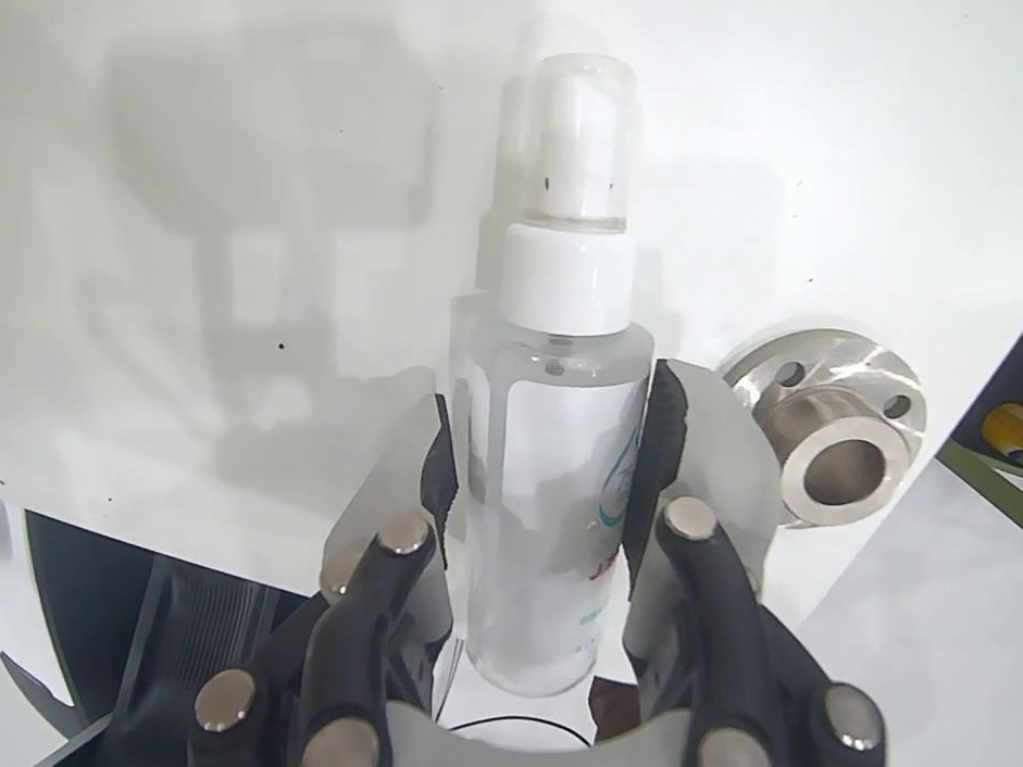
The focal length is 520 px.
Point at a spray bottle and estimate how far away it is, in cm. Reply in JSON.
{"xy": [557, 356], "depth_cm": 9.6}
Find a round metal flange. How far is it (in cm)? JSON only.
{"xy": [837, 404], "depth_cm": 12.0}
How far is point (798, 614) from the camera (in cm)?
17.1
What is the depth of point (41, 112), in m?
0.12
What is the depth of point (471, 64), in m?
0.11
